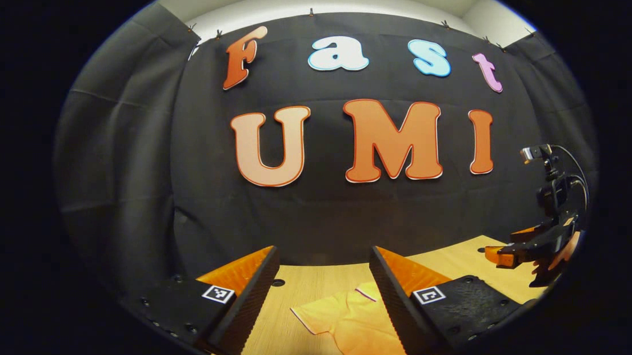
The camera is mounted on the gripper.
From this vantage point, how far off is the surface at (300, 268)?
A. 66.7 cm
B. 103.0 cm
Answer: A. 66.7 cm
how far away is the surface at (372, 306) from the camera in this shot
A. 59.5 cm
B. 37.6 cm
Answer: B. 37.6 cm
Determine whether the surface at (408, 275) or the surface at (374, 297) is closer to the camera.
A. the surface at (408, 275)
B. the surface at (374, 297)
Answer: A. the surface at (408, 275)
